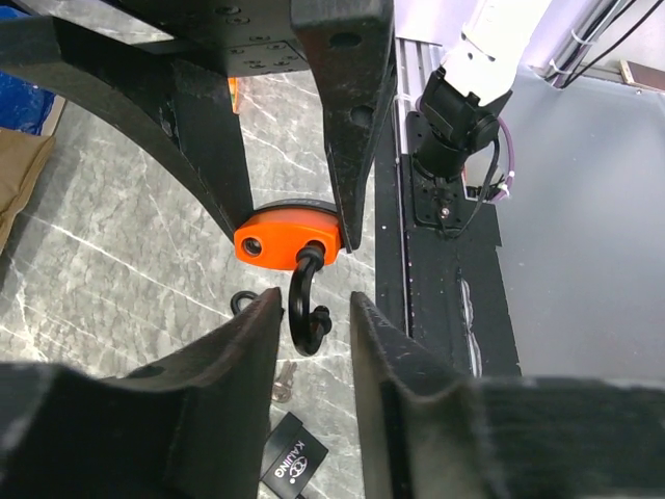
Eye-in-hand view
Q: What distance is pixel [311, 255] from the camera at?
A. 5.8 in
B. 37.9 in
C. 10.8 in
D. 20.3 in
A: A
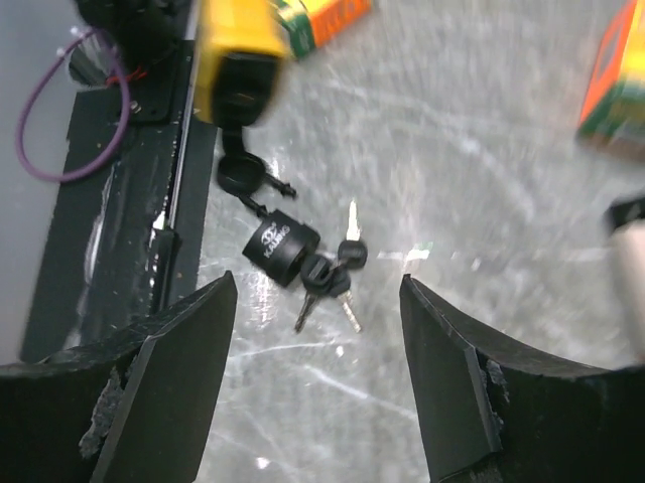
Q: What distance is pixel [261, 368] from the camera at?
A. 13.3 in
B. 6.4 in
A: A
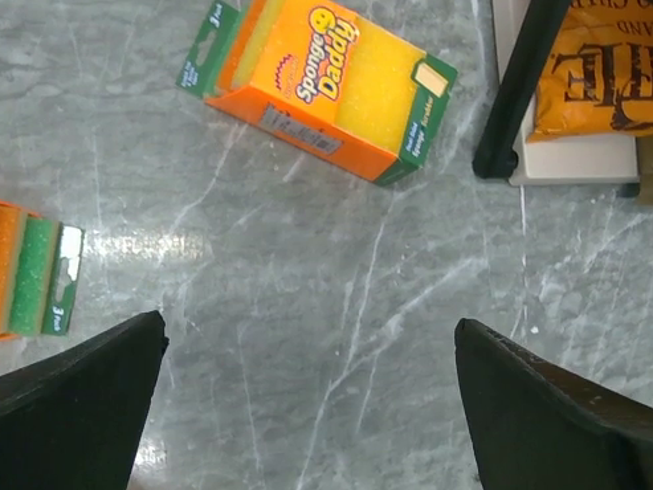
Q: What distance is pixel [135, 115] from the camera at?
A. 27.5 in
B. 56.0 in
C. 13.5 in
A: C
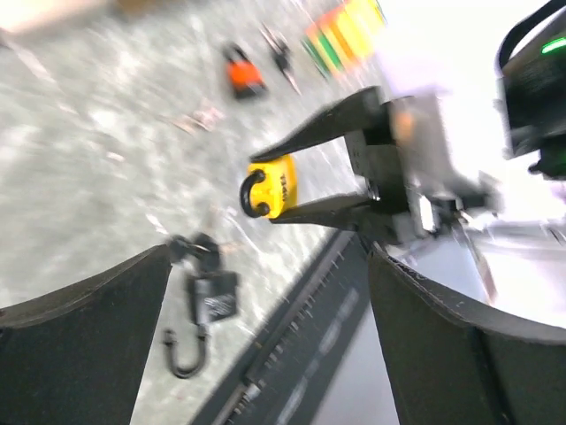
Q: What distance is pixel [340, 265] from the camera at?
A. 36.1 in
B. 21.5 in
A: B
